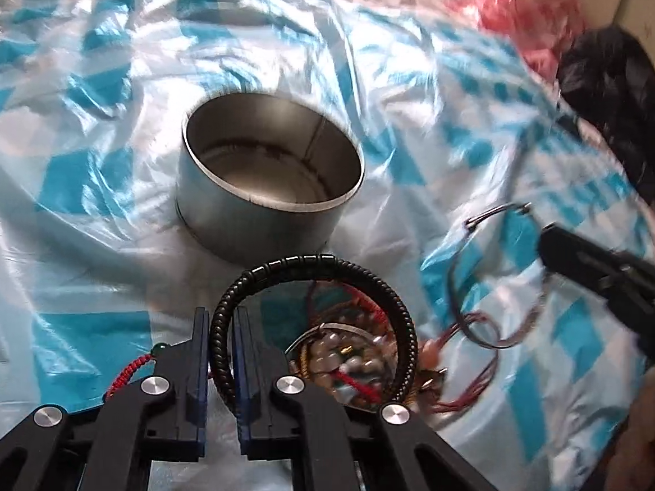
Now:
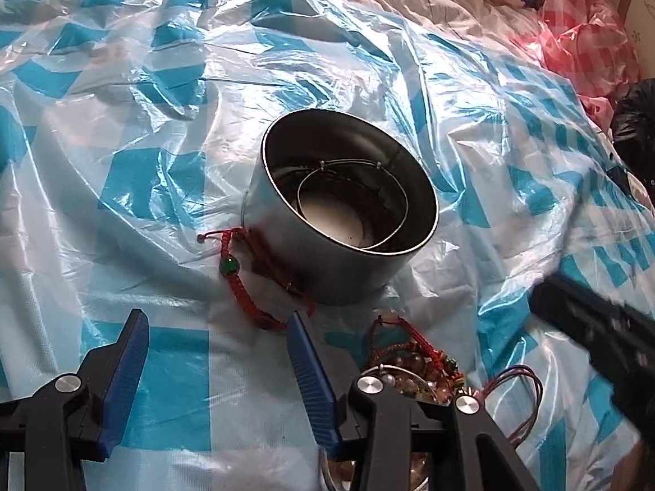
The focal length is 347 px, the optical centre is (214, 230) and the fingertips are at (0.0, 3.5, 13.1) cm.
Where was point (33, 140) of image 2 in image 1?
out of view
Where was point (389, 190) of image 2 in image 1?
[318, 158]
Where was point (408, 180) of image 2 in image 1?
[334, 147]
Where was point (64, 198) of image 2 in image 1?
[5, 206]
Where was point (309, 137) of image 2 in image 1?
[232, 119]
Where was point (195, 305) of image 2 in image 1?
[133, 288]
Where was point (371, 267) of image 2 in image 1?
[301, 231]
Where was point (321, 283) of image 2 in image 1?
[255, 251]
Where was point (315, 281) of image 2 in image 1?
[249, 250]
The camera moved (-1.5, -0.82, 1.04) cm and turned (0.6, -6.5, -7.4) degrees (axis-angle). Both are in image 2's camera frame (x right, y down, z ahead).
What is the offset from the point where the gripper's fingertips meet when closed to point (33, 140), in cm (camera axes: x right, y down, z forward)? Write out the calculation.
Match in image 1: out of view, so can't triangulate
Depth ≈ 18.1 cm
Right of the camera ≈ -10.8 cm
Down from the camera ≈ -5.4 cm
From the fingertips = (right, down, depth) − fingertips = (-10.8, -5.4, 18.1) − (0.0, 3.5, 13.1) = (-10.8, -8.9, 5.0) cm
Between the fingers? no
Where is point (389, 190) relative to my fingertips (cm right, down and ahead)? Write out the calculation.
Match in image 1: (318, 158)
Lens distortion: too large to triangulate
Depth ≈ 18.5 cm
Right of the camera ≈ 10.3 cm
Down from the camera ≈ -2.4 cm
From the fingertips = (right, down, depth) − fingertips = (10.3, -2.4, 18.5) − (0.0, 3.5, 13.1) = (10.3, -5.9, 5.4) cm
Between the fingers? no
